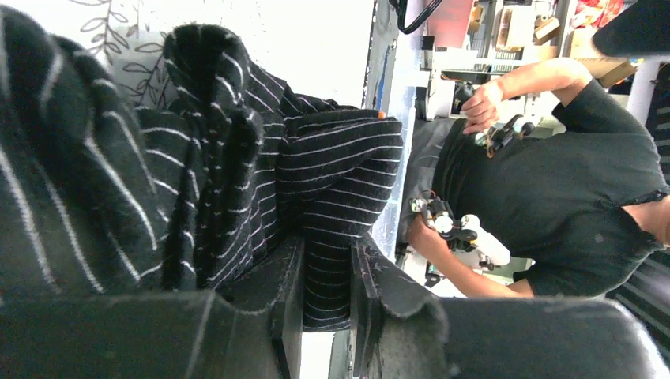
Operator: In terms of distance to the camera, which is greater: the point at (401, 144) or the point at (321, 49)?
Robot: the point at (321, 49)
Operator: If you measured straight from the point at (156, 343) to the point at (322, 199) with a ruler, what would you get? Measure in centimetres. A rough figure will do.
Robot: 9cm
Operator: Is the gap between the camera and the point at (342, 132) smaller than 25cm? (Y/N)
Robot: Y
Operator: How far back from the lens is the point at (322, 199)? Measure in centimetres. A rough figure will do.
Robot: 12cm
